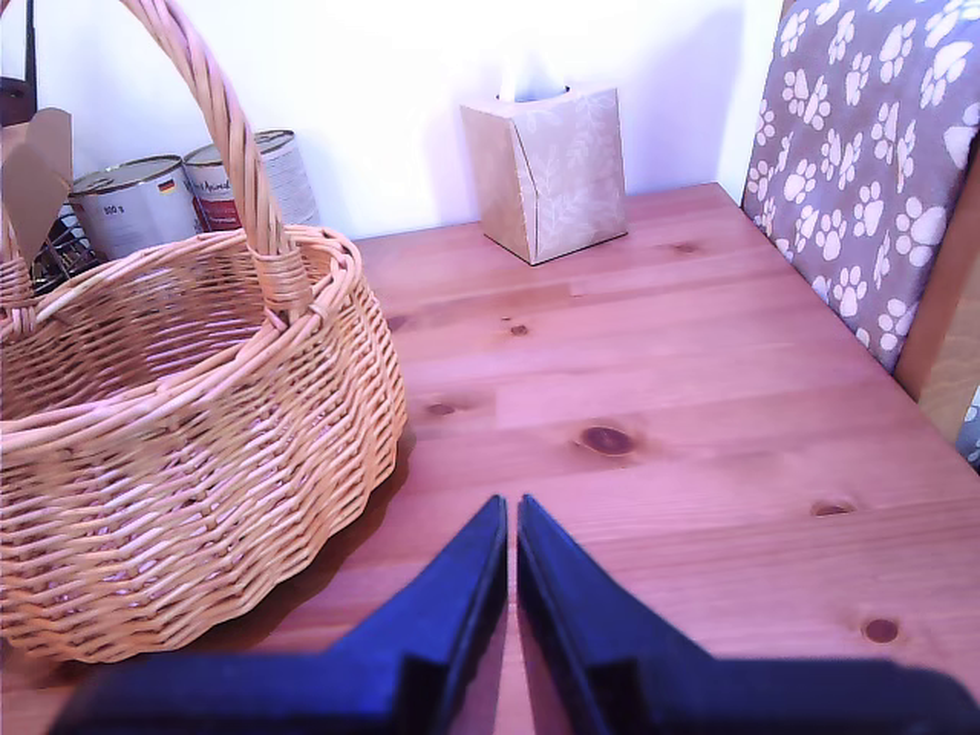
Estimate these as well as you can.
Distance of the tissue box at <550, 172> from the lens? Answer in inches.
22.1 in.

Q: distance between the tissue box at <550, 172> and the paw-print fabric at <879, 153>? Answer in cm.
24.2 cm.

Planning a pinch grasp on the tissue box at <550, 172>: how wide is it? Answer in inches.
5.3 in.

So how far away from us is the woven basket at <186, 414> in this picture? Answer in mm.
240 mm.

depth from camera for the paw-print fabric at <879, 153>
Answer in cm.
40.1 cm.

